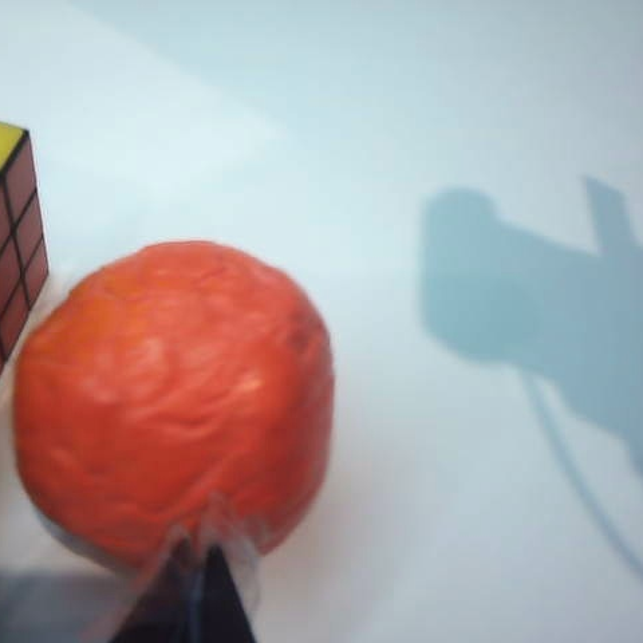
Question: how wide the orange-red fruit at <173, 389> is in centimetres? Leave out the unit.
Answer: 6.6

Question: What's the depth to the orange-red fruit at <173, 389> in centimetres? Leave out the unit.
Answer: 11.1

